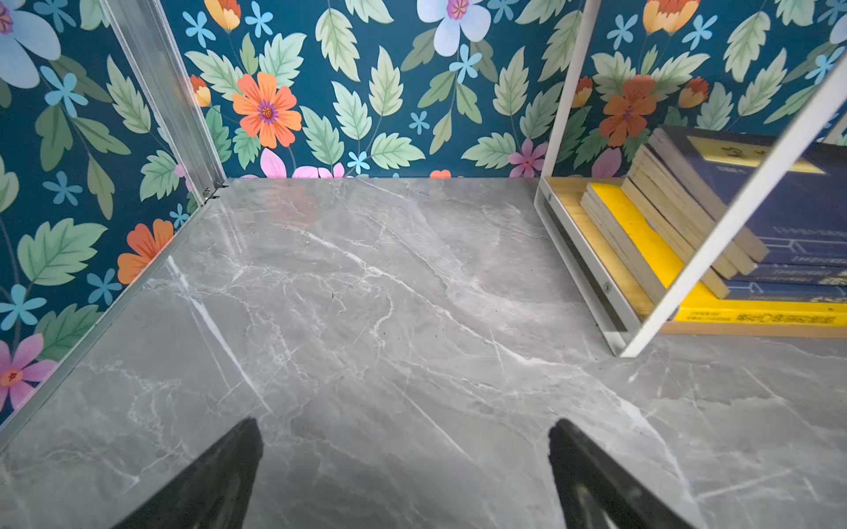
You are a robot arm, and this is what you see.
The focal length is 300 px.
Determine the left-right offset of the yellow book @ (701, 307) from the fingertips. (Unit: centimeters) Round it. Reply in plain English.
The horizontal offset in the image from the tool tip to the yellow book @ (701, 307) is 18 cm to the right.

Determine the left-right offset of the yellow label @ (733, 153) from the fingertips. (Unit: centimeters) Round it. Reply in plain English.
The horizontal offset in the image from the tool tip to the yellow label @ (733, 153) is 25 cm to the right.

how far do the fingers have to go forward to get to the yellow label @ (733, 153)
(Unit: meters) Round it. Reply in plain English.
The forward offset of the yellow label @ (733, 153) from the gripper's fingertips along the gripper's pointing direction is 0.18 m.

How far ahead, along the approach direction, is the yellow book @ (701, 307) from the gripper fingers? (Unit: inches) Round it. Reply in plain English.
Depth-wise, along the approach, the yellow book @ (701, 307) lies in front of the fingers by 4 in.

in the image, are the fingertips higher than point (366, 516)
Yes.

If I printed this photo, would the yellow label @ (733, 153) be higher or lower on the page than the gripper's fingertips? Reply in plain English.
In the photo, the yellow label @ (733, 153) appears higher than the gripper's fingertips.

